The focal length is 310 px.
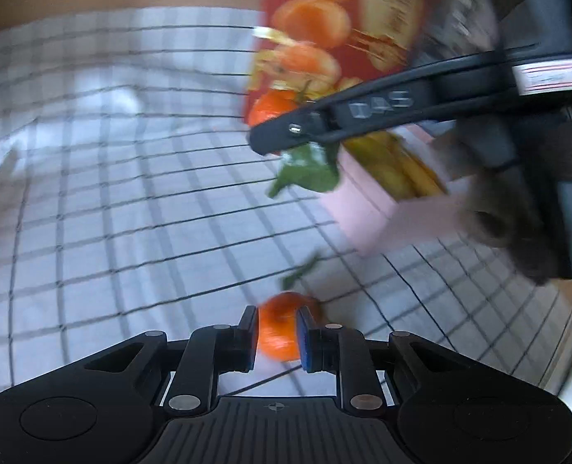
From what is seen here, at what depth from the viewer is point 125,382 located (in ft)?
0.200

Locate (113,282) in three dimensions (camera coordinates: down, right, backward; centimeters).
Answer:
(3.8, -12.9, -20.4)

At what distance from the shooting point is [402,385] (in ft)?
0.234

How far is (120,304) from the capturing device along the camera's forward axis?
19.4 centimetres

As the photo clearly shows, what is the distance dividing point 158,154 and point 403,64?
1.240 feet

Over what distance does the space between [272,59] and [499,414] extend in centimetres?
41.4

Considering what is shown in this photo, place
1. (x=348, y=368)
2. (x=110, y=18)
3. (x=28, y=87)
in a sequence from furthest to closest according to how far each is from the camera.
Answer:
(x=110, y=18) → (x=28, y=87) → (x=348, y=368)

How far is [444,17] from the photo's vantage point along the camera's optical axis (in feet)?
1.389

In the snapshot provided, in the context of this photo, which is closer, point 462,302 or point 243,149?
point 462,302

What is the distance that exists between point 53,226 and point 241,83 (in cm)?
33.2

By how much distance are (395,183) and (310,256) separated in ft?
0.363

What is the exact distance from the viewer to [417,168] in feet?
1.190

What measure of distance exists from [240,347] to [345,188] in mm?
220

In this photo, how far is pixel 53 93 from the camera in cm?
26.4

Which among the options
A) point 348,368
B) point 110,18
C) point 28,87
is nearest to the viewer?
point 348,368

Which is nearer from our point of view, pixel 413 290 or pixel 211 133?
pixel 413 290

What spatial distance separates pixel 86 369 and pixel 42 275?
7.32 inches

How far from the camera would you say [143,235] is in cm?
24.2

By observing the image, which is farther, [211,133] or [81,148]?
[211,133]

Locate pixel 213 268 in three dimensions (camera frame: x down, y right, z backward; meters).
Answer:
(0.029, -0.057, -0.238)

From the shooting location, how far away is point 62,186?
259 mm

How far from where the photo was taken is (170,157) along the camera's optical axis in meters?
0.329

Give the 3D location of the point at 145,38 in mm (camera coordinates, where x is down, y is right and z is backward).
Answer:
(-262, -184, -324)
